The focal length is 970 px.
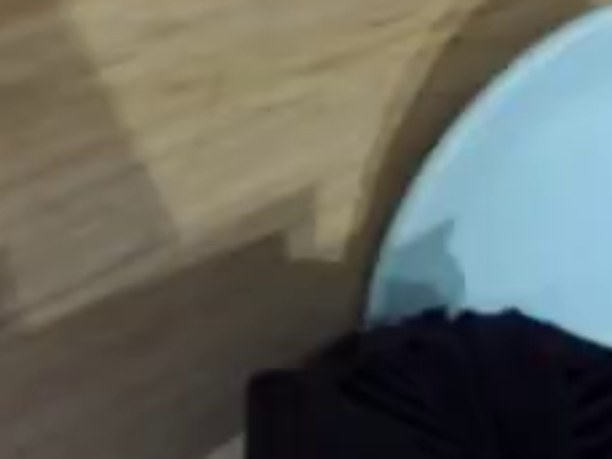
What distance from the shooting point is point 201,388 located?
0.557 ft

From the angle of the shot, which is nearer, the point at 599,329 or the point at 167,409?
the point at 167,409

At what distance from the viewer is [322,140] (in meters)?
0.171

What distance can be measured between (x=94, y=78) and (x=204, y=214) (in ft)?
0.110

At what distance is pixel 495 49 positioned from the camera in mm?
195

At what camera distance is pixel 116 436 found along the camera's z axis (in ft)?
0.516

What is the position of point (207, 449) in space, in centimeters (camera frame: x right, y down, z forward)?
(-1.8, 4.1, 17.7)

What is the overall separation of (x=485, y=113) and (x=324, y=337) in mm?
55

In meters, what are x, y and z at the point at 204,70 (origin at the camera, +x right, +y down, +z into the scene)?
(-0.015, -0.024, 0.145)

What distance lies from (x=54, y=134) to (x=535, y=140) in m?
0.107

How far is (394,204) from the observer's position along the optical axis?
0.188 metres

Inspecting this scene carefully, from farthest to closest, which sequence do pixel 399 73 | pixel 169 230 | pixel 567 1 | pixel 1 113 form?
1. pixel 567 1
2. pixel 399 73
3. pixel 169 230
4. pixel 1 113

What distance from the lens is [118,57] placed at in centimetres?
13.2

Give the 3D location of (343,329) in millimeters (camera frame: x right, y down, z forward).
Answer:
(7, 19, 184)

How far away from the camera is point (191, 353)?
0.539 feet

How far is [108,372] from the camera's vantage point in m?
0.151

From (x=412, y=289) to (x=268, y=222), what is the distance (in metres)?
0.042

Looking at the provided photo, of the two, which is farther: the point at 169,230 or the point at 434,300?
the point at 434,300

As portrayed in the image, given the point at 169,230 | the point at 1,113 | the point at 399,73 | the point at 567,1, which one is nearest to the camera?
the point at 1,113

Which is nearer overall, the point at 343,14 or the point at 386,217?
the point at 343,14

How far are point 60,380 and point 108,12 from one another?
0.180ft

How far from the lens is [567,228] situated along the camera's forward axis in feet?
0.696
